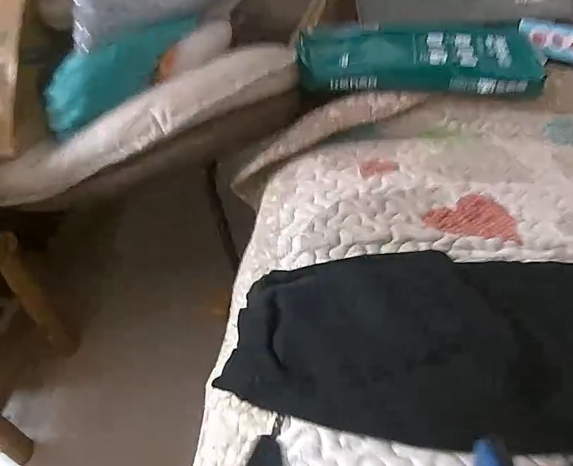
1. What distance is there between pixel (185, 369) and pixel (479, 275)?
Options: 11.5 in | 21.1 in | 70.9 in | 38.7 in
21.1 in
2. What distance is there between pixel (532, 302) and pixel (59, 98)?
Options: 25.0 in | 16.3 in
25.0 in
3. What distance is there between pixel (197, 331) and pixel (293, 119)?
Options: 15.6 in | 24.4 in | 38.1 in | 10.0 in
15.6 in
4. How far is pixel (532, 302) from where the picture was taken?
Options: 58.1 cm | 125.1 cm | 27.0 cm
27.0 cm
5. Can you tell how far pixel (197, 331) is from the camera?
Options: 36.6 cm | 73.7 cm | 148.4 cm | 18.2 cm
73.7 cm
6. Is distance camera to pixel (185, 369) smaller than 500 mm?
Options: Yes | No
No
